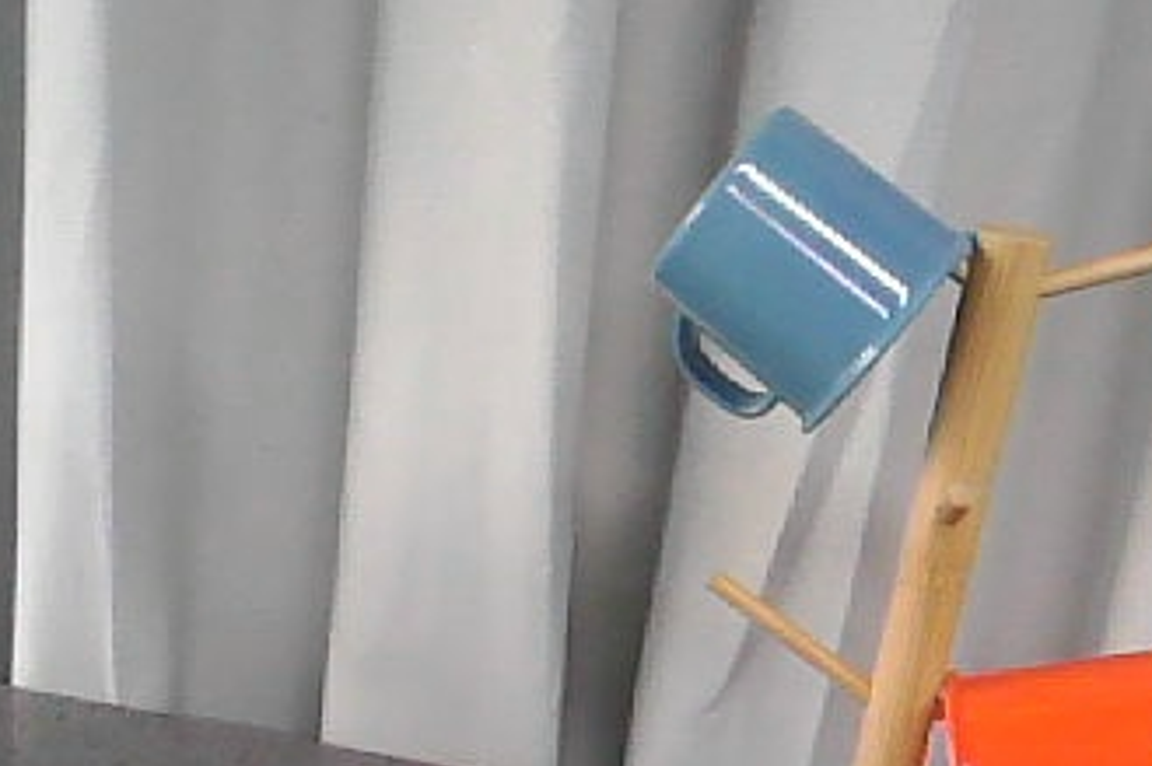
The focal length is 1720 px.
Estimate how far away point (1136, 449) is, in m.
0.665
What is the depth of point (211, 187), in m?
0.676
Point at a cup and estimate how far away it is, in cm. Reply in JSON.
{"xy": [803, 264], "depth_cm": 47.4}
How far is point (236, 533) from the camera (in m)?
0.741
